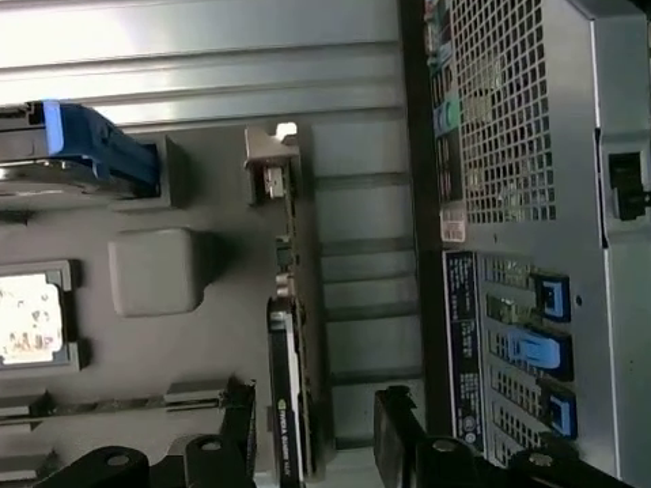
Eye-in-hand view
- does pixel column 328, row 207 sit closer to the lens than pixel column 556, row 336 does
Write 1 for yes and 0 for no.
- 0
- Quick one: depth of pixel column 385, row 280 (cm)?
- From the viewpoint of this photo, pixel column 385, row 280 is 32.9 centimeters away.
- Could you tell me how far apart pixel column 556, row 336 and pixel column 517, row 72 really are (cm)?
- The distance from pixel column 556, row 336 to pixel column 517, row 72 is 10.0 centimeters.
